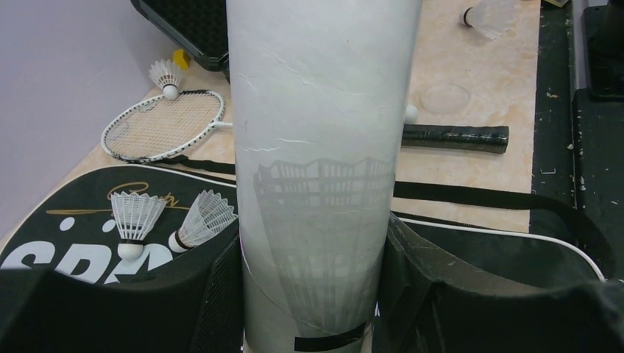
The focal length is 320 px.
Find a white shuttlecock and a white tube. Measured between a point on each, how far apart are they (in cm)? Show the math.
White shuttlecock: at (211, 216), depth ~ 36.4 cm
White tube: at (321, 51), depth ~ 7.5 cm
Gap in the image plane ~ 14.4 cm
Depth gap = 36.4 - 7.5 = 28.9 cm
Straight-line distance = sqrt(gap in the image plane**2 + depth gap**2) = sqrt(14.4**2 + 28.9**2) = 32.3 cm
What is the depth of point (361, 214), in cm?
9.0
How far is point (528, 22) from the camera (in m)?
0.490
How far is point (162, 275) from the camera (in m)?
0.071
